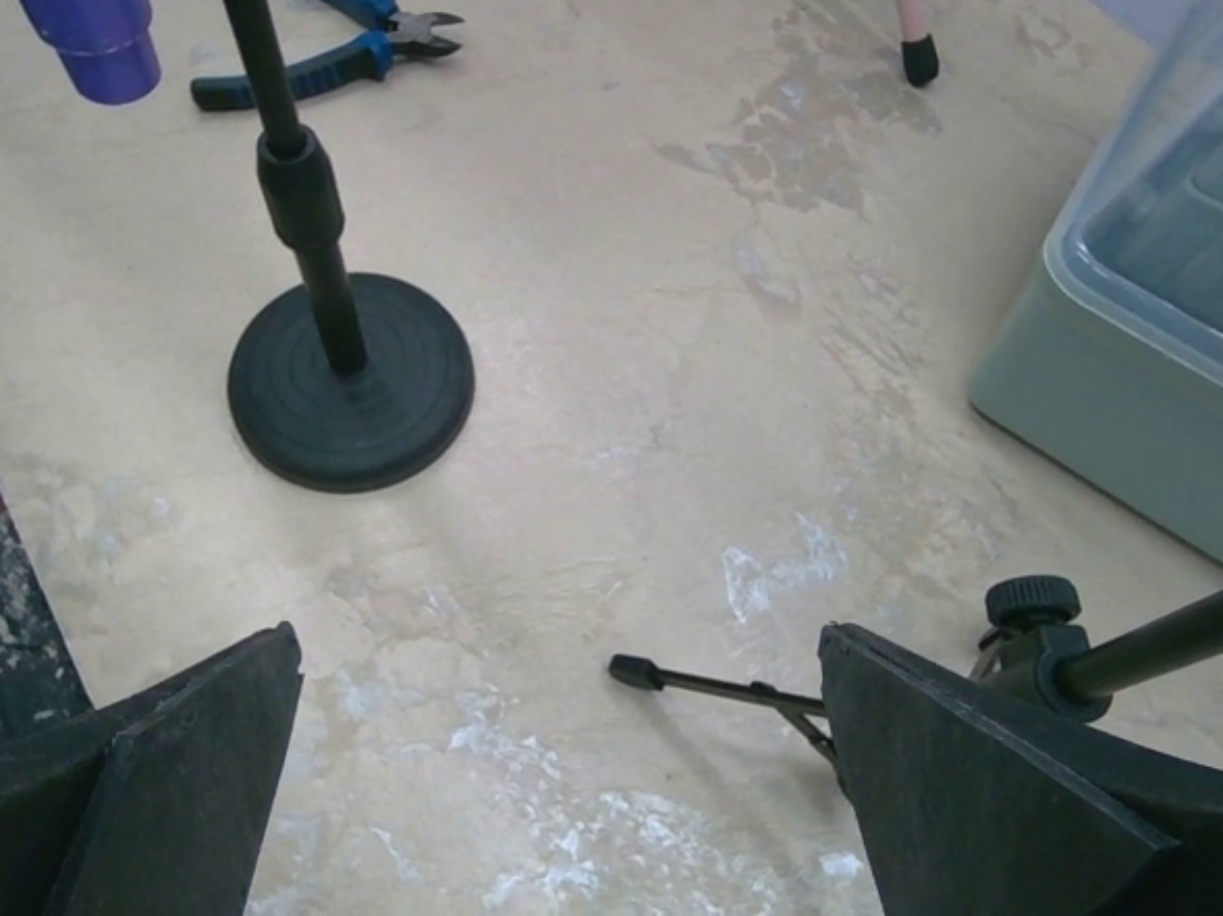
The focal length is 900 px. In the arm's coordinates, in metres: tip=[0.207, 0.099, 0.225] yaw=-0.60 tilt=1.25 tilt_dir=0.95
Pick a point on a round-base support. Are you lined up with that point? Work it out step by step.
Round-base support: at (345, 433)
Where the gripper would land if lowered vertically: (525, 811)
Gap right in the image ~ -0.081 m
Gap up in the image ~ 0.150 m
Image right, in the arm's axes = (cos(yaw), sin(yaw)) = (cos(-0.60), sin(-0.60)) = (0.825, -0.565)
Image up, in the arm's axes = (-sin(yaw), cos(yaw)) = (0.565, 0.825)
Move = gap right * image right + gap up * image up = -0.081 * (0.825, -0.565) + 0.150 * (0.565, 0.825) = (0.018, 0.170) m
New position = tip + move = (0.207, 0.099) + (0.018, 0.170) = (0.225, 0.269) m
Length of the move = sqrt(0.018**2 + 0.170**2) = 0.171 m
Lined up (within 0.02 m)? 0.171 >= 0.02, so no
